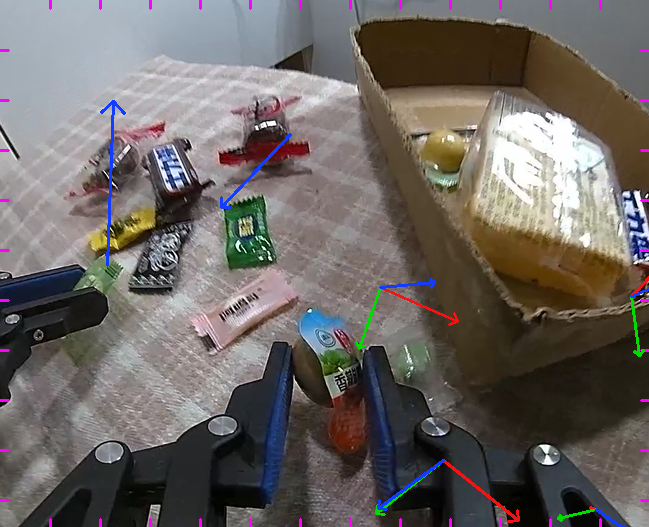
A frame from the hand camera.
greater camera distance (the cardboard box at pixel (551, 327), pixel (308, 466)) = pixel (308, 466)
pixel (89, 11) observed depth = 0.314 m
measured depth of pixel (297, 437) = 0.129 m
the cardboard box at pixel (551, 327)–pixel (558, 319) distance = 0.004 m
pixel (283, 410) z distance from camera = 0.090 m
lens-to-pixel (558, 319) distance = 0.082 m
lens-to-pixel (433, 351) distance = 0.147 m
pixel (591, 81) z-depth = 0.191 m
